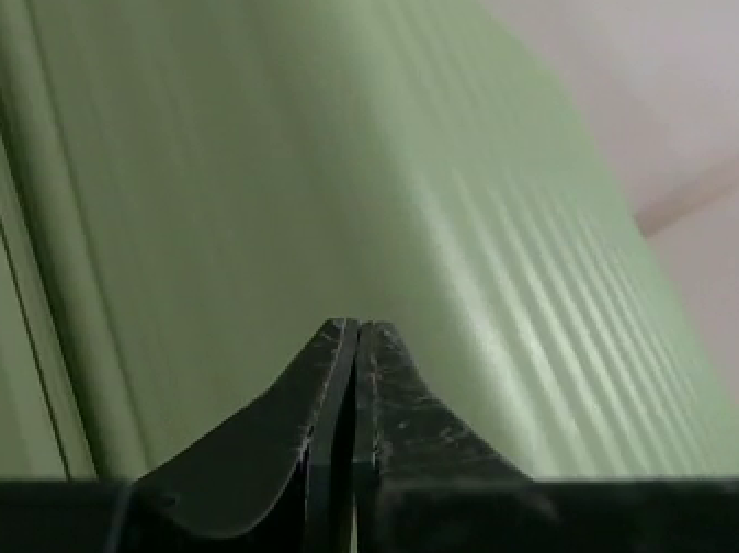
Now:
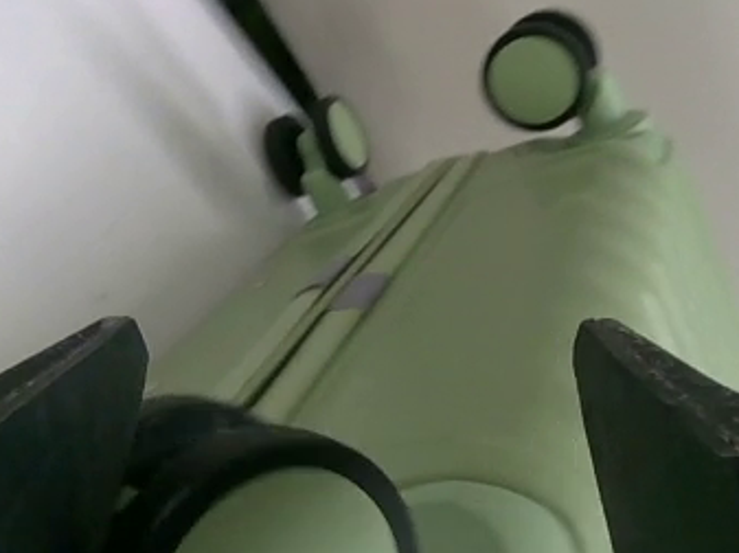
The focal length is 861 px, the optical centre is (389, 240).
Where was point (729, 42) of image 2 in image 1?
out of view
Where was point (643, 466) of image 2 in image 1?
on the gripper
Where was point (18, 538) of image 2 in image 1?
on the gripper
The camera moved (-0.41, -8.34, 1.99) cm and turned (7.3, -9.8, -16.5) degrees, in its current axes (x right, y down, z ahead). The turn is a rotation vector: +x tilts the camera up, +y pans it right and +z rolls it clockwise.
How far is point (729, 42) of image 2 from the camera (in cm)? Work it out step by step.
Match in image 1: out of view, so can't triangulate
Depth ≈ 53.7 cm
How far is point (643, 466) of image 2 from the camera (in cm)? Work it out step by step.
Match in image 1: it moves with the camera, so can't triangulate
Depth ≈ 11.3 cm
